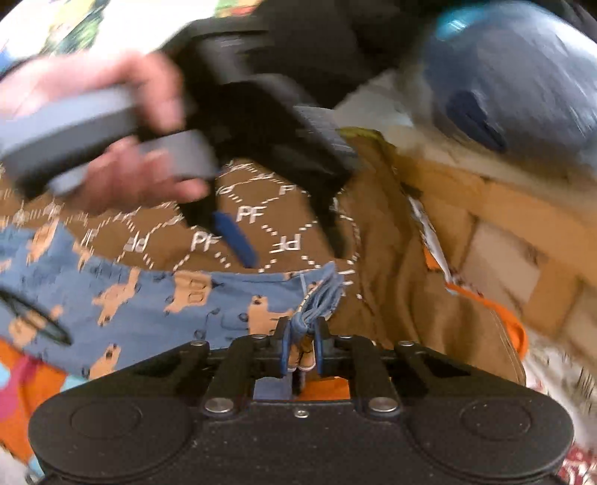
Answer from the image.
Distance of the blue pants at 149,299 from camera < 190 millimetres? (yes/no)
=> no
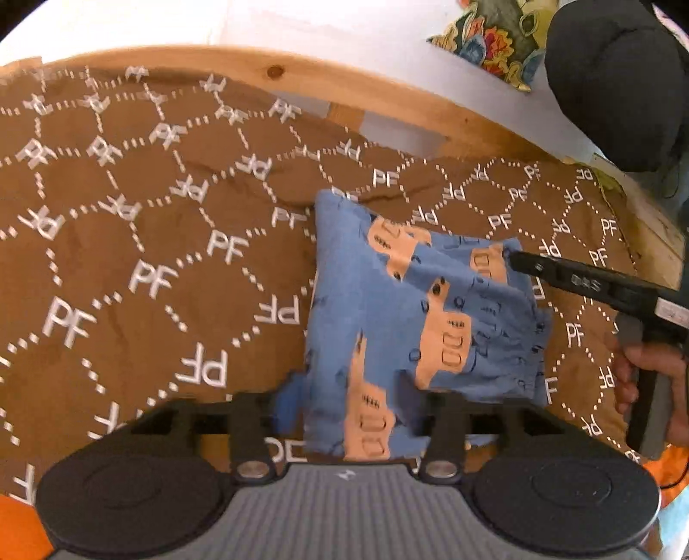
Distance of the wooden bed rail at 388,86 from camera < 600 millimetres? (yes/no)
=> yes
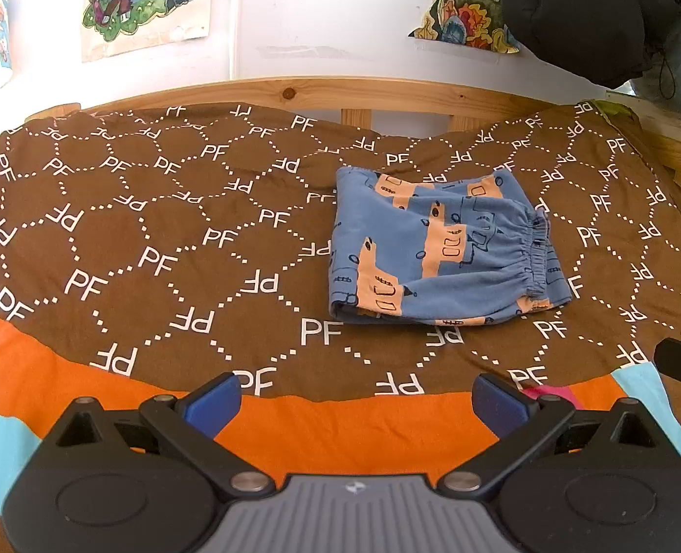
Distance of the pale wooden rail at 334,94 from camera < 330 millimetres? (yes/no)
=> no
